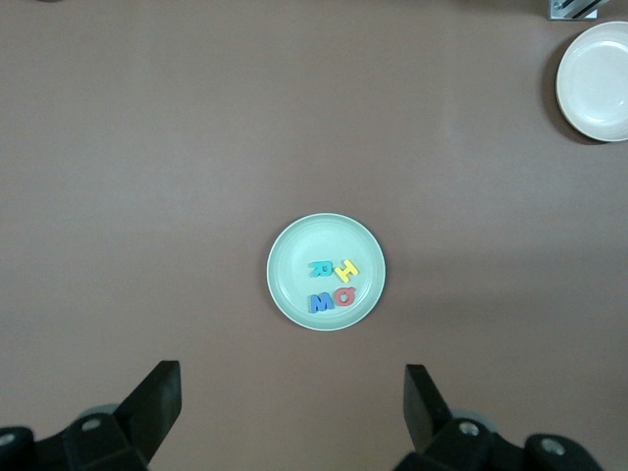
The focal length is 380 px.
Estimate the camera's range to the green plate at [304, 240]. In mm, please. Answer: about 657 millimeters
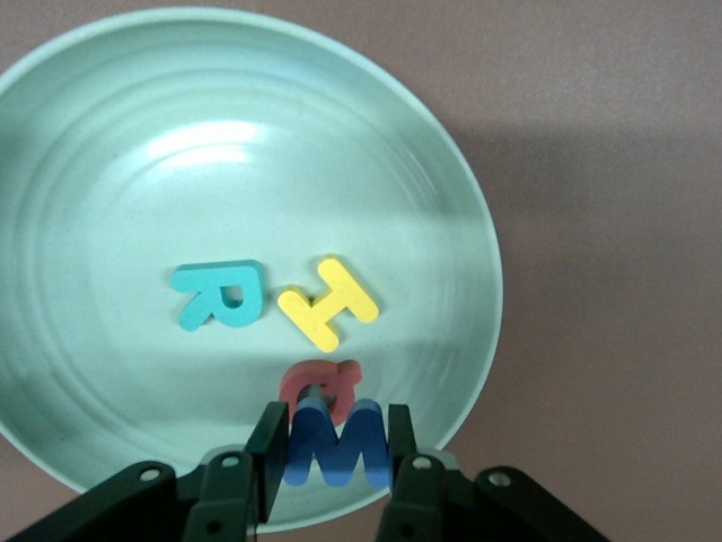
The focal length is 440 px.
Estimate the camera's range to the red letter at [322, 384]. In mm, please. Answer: about 184 millimeters
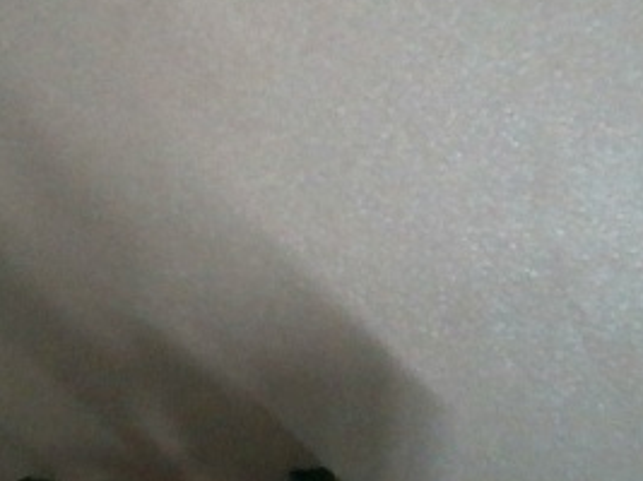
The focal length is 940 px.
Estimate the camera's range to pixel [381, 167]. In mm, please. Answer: about 141 millimeters
